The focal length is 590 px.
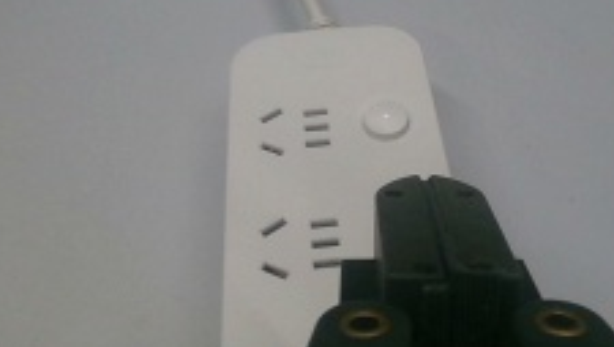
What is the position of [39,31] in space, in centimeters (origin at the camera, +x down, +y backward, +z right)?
(-6.3, -27.4, -11.7)

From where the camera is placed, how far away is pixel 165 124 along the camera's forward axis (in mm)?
235

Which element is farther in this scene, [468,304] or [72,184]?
[72,184]

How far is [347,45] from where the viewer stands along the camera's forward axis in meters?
0.206

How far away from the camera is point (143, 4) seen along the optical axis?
0.916ft

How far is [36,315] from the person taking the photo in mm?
193

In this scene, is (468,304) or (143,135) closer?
(468,304)

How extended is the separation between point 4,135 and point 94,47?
53 mm

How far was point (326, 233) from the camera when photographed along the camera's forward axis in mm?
164

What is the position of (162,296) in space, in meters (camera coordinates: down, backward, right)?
(0.039, -0.192, -0.046)

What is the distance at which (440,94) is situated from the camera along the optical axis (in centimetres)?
23.3

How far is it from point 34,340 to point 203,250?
0.188 ft

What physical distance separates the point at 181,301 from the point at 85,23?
0.486ft

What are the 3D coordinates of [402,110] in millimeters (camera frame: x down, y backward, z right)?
(-20, -185, 30)

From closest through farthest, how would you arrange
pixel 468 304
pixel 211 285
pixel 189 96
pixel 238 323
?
pixel 468 304 < pixel 238 323 < pixel 211 285 < pixel 189 96

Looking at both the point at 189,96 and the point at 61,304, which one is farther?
the point at 189,96

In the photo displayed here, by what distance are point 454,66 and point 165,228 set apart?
0.130m

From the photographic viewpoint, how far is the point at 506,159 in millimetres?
212

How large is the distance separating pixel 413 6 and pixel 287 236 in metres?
0.145

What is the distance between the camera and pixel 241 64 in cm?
20.6

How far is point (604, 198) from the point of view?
0.653ft

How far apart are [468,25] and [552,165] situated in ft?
0.256

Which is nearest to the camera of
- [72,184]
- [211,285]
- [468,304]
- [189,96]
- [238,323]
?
[468,304]
